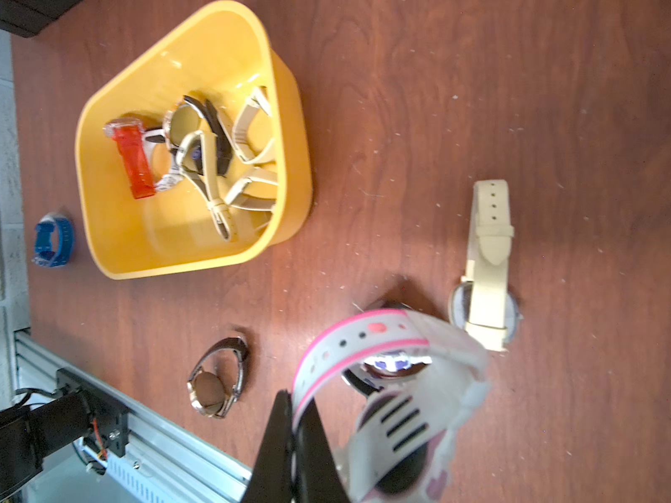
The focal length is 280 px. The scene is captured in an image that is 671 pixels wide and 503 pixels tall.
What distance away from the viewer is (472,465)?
203mm

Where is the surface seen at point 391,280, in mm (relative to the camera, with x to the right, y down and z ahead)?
(38, 19, 212)

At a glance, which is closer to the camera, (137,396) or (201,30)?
(201,30)

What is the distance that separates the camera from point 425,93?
7.61 inches

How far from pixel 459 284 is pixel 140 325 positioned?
0.36 m

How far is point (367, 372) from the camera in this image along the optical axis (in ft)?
0.66

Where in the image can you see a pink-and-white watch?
(446, 375)

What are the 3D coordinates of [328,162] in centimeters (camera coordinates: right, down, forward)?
(-0.7, -6.5, 22.1)

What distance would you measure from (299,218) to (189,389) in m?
0.18

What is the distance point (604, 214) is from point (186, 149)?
275 millimetres

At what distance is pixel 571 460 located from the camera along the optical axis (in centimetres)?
18.4

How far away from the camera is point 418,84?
0.19m

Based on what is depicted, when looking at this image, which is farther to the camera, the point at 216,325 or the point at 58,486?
the point at 58,486

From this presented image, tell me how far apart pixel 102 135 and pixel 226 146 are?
0.489 feet

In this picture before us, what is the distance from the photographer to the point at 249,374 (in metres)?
0.27

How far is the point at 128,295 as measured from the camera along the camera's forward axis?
13.12 inches

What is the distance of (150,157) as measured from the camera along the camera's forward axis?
0.930 ft

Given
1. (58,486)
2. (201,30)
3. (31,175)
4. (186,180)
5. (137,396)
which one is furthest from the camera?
(58,486)
